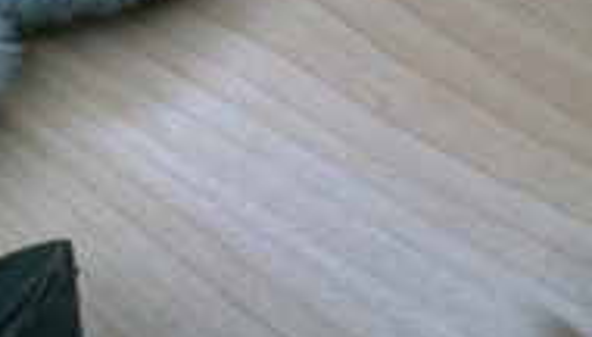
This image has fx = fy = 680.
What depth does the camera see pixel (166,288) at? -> approximately 10.8 centimetres
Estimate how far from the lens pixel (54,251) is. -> approximately 8.2 centimetres
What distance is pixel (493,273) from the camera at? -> approximately 11.1 centimetres
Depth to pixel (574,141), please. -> approximately 12.5 centimetres
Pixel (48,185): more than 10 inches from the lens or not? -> no
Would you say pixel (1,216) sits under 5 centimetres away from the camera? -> no
